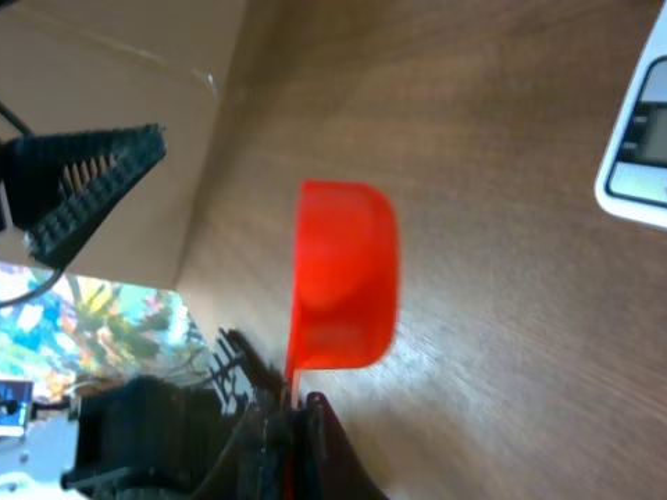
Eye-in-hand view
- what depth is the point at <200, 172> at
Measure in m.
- roughly 0.838 metres
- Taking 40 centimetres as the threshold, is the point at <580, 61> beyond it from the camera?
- no
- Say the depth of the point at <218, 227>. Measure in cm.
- roughly 68.7 centimetres
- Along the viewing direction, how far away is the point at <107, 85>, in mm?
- roughly 728 millimetres
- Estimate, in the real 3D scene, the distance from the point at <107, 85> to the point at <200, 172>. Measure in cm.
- roughly 21.4 centimetres
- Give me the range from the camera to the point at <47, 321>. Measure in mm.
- roughly 2044 millimetres
